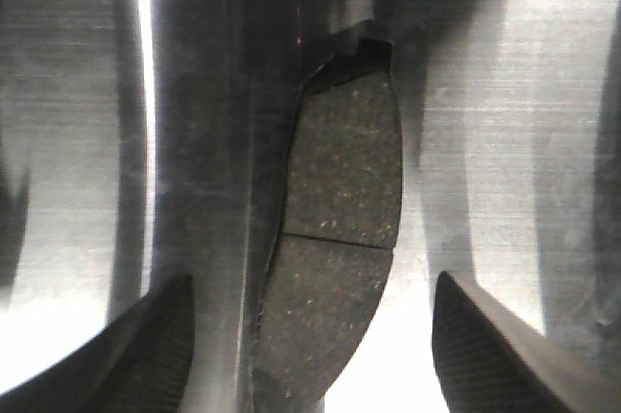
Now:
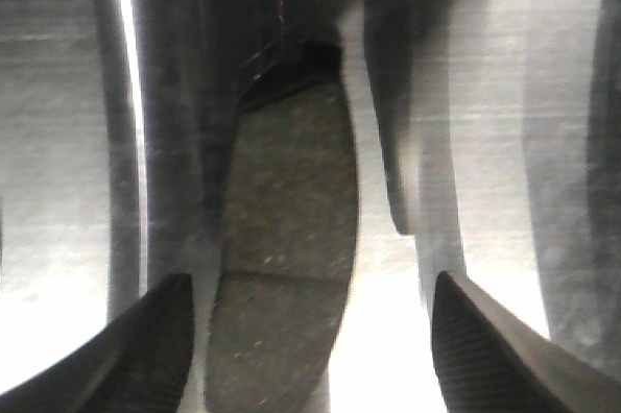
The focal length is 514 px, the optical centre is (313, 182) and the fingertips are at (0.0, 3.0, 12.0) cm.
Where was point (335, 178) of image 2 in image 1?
[385, 153]
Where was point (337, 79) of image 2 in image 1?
[388, 70]
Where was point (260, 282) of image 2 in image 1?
[314, 244]
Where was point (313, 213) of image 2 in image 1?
[365, 183]
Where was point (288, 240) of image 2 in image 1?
[342, 206]
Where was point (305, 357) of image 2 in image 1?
[350, 317]
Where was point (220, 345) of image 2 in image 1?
[275, 302]
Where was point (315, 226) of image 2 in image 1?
[366, 195]
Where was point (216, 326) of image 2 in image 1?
[272, 285]
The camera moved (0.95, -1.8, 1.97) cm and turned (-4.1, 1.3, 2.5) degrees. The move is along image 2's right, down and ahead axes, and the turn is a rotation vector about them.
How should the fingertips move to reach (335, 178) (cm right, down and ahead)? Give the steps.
Same point in image 1: (385, 153)
Lens distortion: small
Without the rotation = (385, 153) rotated by (4.1, -1.3, -2.5) degrees = (371, 113)
Parallax in y = 113 - 178 = -65 px
Pixels from centre = 113 - 182 = -69 px
Depth = (focal length × move down - pixels from centre × move ahead) / parallax = (514 × (-1.8) - (-69) × 1.97) / (-65) = (-925.2 - (-135.93)) / (-65) = -789.27 / (-65) = 12.1 cm
Right of the camera = (x - centre x) × depth / focal length = (335 - 313) × 12.1 / 514 = 0.5 cm
Down from the camera = (y - centre y) × depth / focal length = (178 - 182) × 12.1 / 514 = -0.1 cm
Offset = (right, down, depth) - fingertips = (0.5, -0.1, 12.1) - (0.0, 3.0, 12.0) = (0.5, -3.1, 0.1) cm
Would the fingertips close on that exact spot? no
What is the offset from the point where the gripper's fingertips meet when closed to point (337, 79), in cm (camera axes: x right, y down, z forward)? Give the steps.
Same point in image 1: (388, 70)
Lens distortion: small
Without the rotation = (388, 70) rotated by (4.1, -1.3, -2.5) degrees = (372, 28)
Parallax in y = 28 - 79 = -51 px
Pixels from centre = 28 - 182 = -154 px
Depth = (focal length × move down - pixels from centre × move ahead) / parallax = (514 × (-1.8) - (-154) × 1.97) / (-51) = (-925.2 - (-303.38)) / (-51) = -621.82 / (-51) = 12.2 cm
Right of the camera = (x - centre x) × depth / focal length = (337 - 313) × 12.2 / 514 = 0.6 cm
Down from the camera = (y - centre y) × depth / focal length = (79 - 182) × 12.2 / 514 = -2.4 cm
Offset = (right, down, depth) - fingertips = (0.6, -2.4, 12.2) - (0.0, 3.0, 12.0) = (0.6, -5.4, 0.2) cm
Would the fingertips close on that exact spot? no
